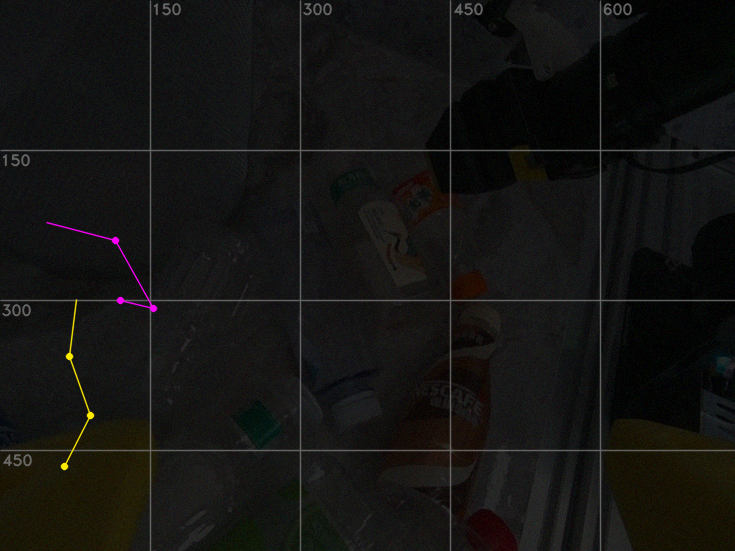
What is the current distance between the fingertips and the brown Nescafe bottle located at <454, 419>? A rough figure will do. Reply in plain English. Distance from the claw tips to the brown Nescafe bottle located at <454, 419> is estimated at 20 cm.
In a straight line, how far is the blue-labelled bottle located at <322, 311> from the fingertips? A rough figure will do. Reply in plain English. The gap between the jaw tips and the blue-labelled bottle located at <322, 311> is about 23 cm.
